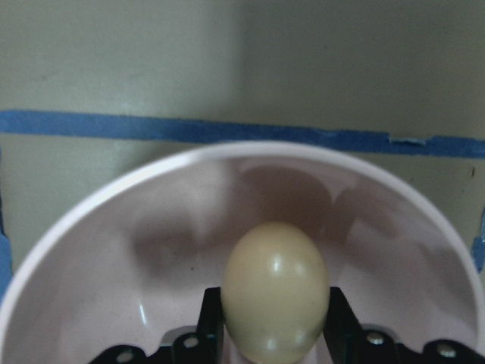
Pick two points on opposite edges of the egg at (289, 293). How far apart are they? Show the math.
Real size: about 4.3 cm
Endpoints: (221, 293), (329, 293)
Size in the image = 329 - 221 = 108 px
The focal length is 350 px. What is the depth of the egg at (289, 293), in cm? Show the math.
Distance from the camera = focal length * real size / size in the image = 350 * 4.3 / 108 = 13.9 cm
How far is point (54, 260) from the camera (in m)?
0.11
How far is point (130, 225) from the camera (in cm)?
14.5
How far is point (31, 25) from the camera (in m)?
0.14
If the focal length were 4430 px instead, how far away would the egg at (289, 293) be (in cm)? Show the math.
Distance from the camera = focal length * real size / size in the image = 4430 * 4.3 / 108 = 176.4 cm
